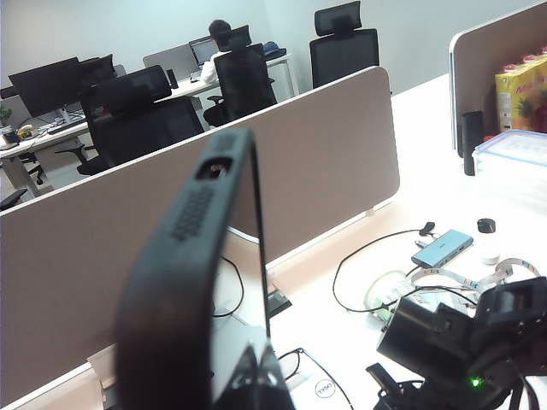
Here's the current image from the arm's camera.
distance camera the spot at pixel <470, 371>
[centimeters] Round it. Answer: 33 centimeters
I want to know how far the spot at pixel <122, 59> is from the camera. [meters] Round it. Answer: 4.25 meters
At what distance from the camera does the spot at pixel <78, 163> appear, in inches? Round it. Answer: 140 inches
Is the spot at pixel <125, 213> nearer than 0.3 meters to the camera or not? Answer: No
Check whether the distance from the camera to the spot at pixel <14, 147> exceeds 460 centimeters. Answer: No
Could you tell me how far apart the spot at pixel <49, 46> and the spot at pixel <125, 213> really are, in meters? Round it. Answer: 4.16 meters
